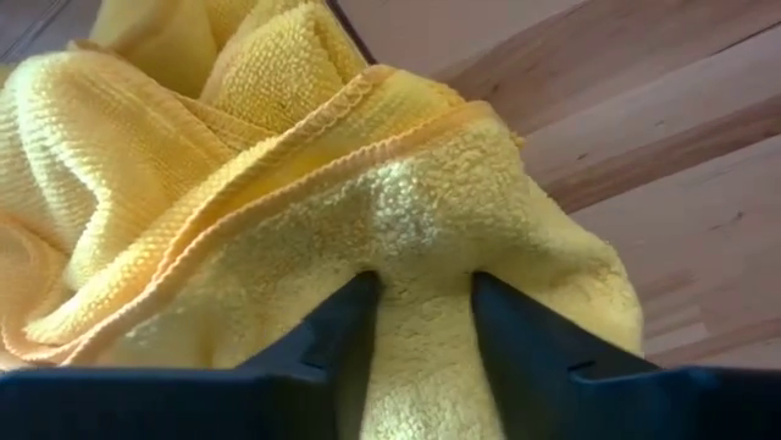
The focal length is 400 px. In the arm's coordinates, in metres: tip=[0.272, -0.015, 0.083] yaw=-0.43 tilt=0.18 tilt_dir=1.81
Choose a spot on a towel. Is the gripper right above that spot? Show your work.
Towel: at (239, 166)
Where the gripper would land: (429, 292)
Offset right in the picture ≈ -0.045 m
Offset up in the picture ≈ 0.036 m
Picture right, in the arm's axes = (cos(yaw), sin(yaw)) = (cos(-0.43), sin(-0.43)) = (0.909, -0.417)
Picture up, in the arm's axes = (-sin(yaw), cos(yaw)) = (0.417, 0.909)
Move = offset right × picture right + offset up × picture up = -0.045 × (0.909, -0.417) + 0.036 × (0.417, 0.909) = (-0.026, 0.051) m
Target = tip + move = (0.272, -0.015) + (-0.026, 0.051) = (0.246, 0.036) m
Length of the move = √((-0.026)² + 0.051²) = 0.057 m
Lined up (within 0.02 m)? 0.057 ≥ 0.02, so no
